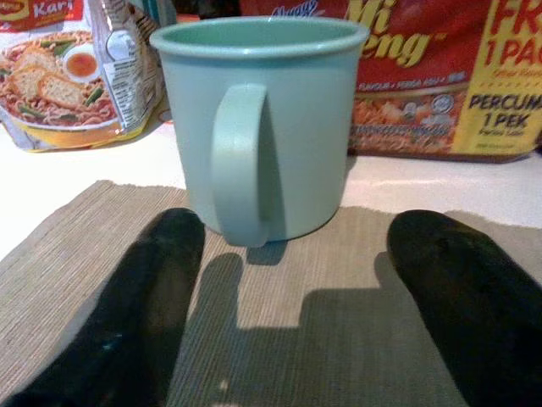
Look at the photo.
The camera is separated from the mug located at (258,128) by ten centimetres.
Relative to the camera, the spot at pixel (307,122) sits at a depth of twelve centimetres.
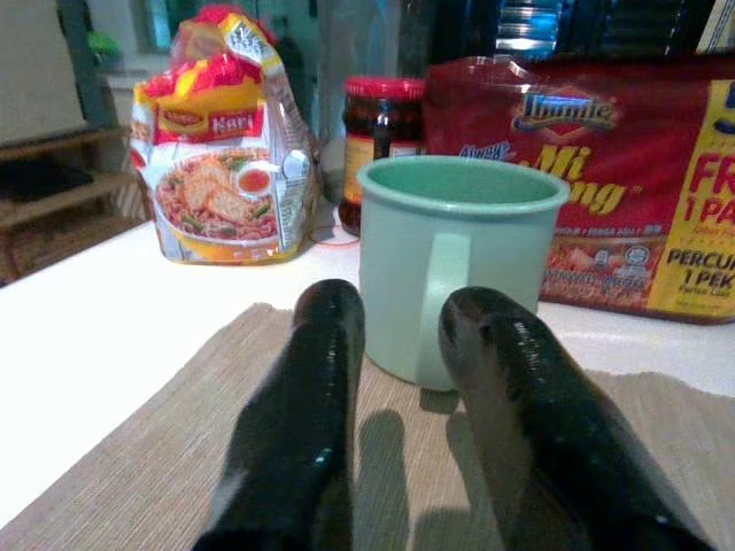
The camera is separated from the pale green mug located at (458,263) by fifteen centimetres.
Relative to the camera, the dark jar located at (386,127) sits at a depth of thirty centimetres.
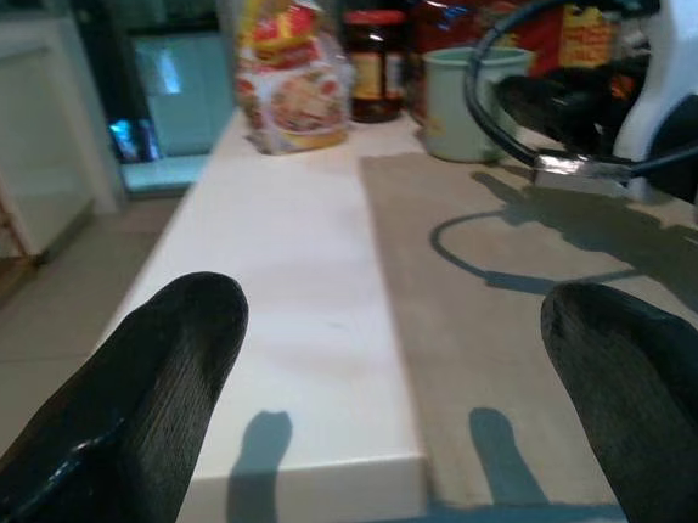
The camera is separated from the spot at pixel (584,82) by twenty-four centimetres.
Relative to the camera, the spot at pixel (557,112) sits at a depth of twenty-five centimetres.
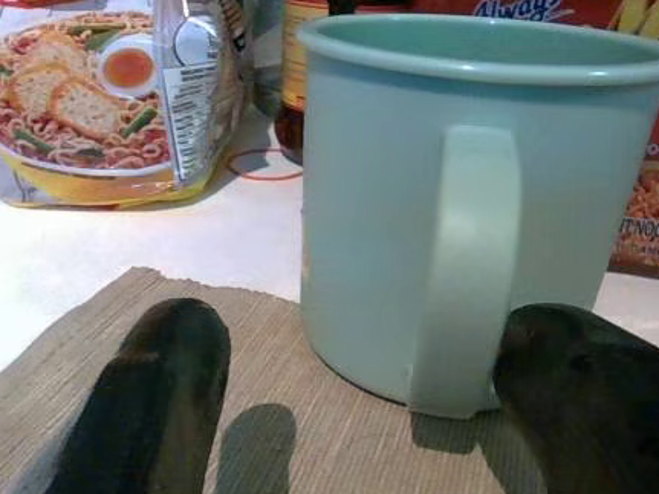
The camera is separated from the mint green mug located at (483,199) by ten centimetres.
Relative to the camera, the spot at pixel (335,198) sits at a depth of thirteen centimetres.
